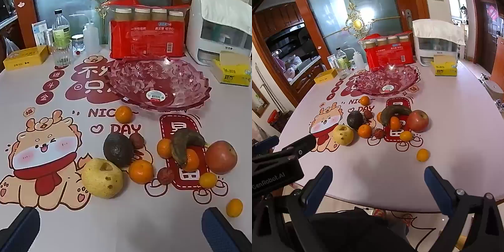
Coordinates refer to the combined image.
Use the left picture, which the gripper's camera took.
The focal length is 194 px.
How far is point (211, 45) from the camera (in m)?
0.556
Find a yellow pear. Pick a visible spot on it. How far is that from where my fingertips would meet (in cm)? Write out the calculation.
Where the fingertips would meet: pixel (118, 204), depth ~ 13.1 cm
Yellow pear: pixel (102, 178), depth ~ 30.4 cm
Ahead = object depth - fingertip depth = 30.4 - 13.1 = 17.3 cm
Right of the fingertips ~ -2.5 cm
Down from the fingertips ~ 0.4 cm
Distance = sqrt(ahead**2 + right**2 + down**2) = sqrt(17.3**2 + (-2.5)**2 + 0.4**2) = 17.5 cm
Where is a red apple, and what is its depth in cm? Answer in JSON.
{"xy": [221, 157], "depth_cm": 33.4}
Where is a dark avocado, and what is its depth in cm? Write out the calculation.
Position in the image: (118, 149)
Edge pixels: (105, 140), (132, 158)
Size in the image = sqrt((132 - 105)**2 + (158 - 140)**2) = 32 px
True size ~ 6.2 cm
Distance from the camera = focal length * true size / size in the image = 194 * 6.2 / 32 = 37.6 cm
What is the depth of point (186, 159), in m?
0.327
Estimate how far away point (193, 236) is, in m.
0.296
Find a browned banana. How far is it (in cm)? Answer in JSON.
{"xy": [184, 144], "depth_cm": 34.4}
